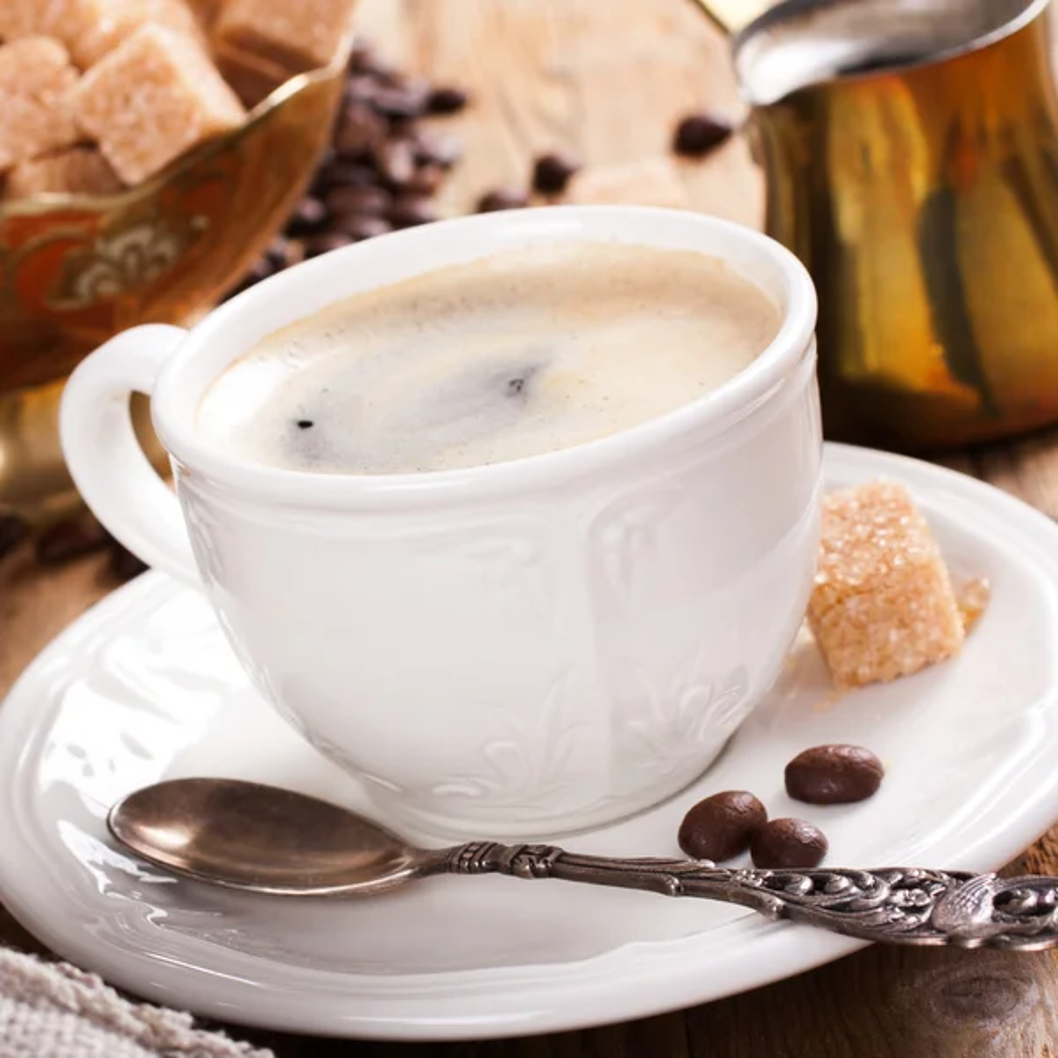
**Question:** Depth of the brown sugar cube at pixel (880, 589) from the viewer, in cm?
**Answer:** Maybe 33.4 cm.

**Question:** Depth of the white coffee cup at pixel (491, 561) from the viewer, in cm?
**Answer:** Maybe 28.6 cm.

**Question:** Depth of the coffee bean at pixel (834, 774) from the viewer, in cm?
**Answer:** Maybe 30.3 cm.

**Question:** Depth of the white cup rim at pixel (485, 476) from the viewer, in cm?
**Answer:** Maybe 28.1 cm.

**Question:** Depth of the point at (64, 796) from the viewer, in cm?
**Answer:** Maybe 32.9 cm.

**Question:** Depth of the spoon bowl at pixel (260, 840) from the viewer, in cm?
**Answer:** Maybe 31.5 cm.

